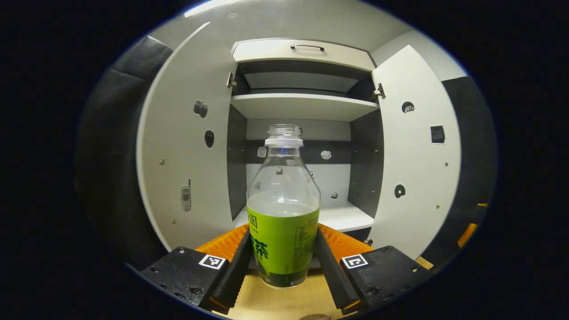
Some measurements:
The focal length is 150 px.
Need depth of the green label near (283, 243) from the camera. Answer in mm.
92
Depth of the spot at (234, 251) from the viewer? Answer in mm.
82
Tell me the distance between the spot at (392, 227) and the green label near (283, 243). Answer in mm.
366
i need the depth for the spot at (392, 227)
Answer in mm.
263
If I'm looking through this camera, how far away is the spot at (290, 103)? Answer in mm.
415
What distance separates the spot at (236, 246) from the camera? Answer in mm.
92
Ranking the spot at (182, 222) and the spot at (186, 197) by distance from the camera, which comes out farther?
spot at (186, 197)
